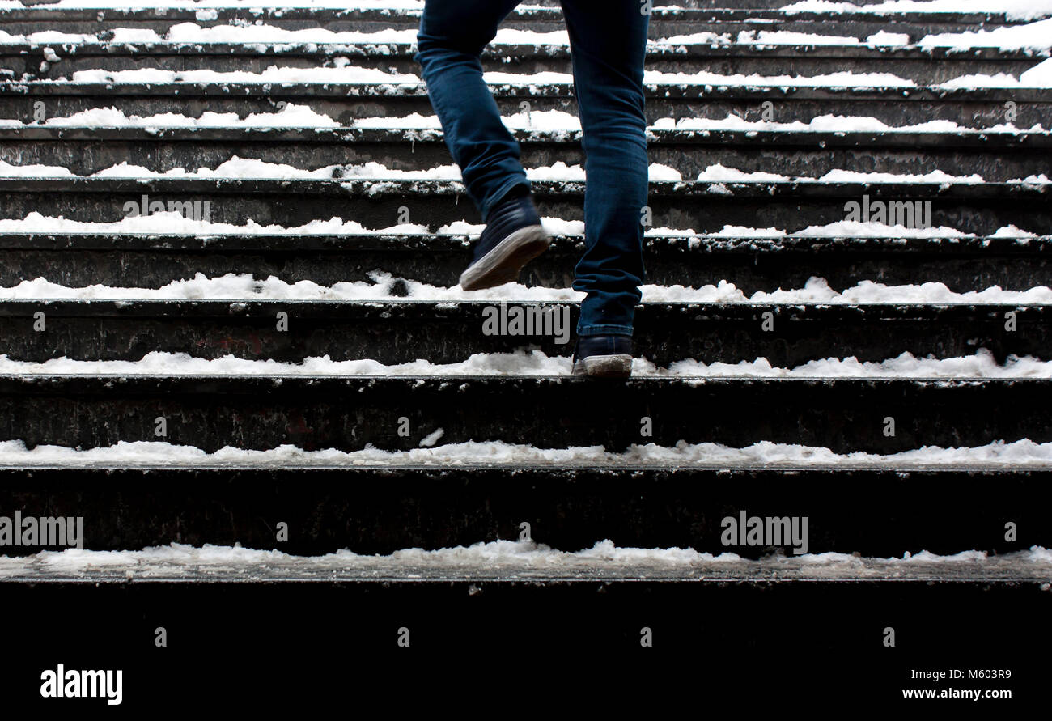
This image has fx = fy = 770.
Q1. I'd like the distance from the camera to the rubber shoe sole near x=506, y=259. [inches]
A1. 47.7 in

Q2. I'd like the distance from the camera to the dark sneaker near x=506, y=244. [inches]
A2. 47.2 in

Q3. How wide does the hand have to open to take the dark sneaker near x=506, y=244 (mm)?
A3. 87 mm

